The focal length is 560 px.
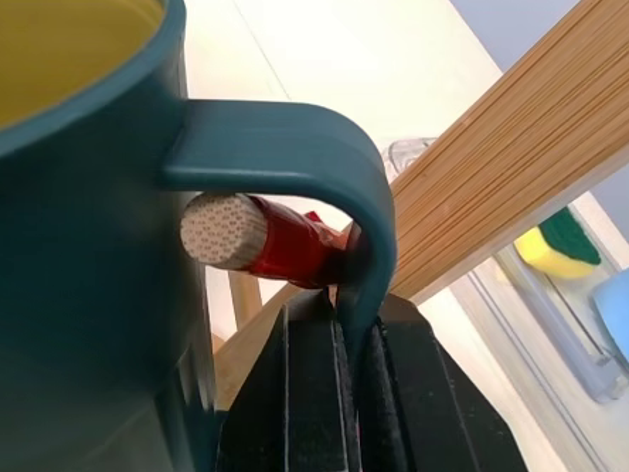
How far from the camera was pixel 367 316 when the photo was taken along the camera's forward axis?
7.5 centimetres

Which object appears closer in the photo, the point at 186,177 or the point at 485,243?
the point at 186,177

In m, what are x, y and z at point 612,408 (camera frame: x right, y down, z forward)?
(0.212, 0.124, 0.404)

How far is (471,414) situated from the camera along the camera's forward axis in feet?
0.215

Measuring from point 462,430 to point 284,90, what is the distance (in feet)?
1.333

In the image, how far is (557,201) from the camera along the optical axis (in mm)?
112

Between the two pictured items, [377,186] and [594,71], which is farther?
[594,71]

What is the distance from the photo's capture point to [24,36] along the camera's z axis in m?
0.086

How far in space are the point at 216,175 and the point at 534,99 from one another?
0.221 ft

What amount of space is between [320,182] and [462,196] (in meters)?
0.059

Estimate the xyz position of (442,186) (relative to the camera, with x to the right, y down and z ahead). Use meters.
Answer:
(0.026, -0.010, 0.117)

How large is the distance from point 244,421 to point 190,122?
3.7 centimetres

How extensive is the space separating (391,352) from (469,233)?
5.2cm

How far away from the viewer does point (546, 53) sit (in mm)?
102

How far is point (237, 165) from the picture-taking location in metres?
0.063

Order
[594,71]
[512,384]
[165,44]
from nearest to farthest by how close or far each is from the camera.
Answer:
1. [165,44]
2. [594,71]
3. [512,384]

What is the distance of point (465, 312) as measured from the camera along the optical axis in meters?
0.386

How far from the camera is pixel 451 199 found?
0.381 ft

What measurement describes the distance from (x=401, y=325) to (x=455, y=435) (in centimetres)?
1.8

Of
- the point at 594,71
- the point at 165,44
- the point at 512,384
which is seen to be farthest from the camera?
the point at 512,384

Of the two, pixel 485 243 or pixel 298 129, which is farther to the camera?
pixel 485 243

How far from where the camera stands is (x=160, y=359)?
0.075 metres

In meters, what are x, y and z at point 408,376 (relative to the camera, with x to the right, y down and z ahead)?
(0.012, 0.017, 0.069)
